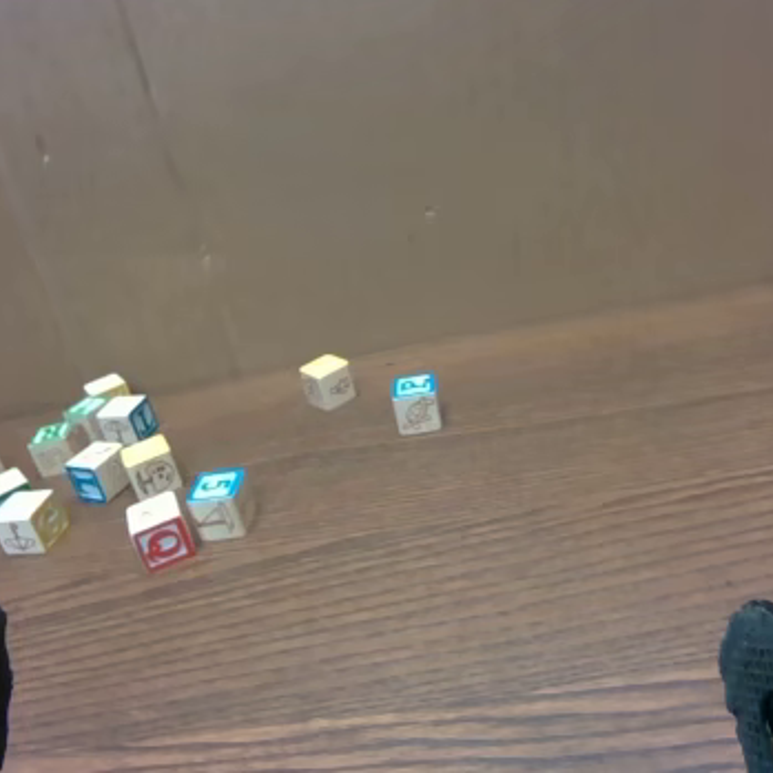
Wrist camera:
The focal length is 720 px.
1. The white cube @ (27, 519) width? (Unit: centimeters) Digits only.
4.6
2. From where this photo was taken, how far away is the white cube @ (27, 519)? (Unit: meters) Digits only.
0.450
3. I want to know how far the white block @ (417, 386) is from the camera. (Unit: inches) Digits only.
19.0
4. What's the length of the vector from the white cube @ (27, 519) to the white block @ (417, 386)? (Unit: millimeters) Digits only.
262
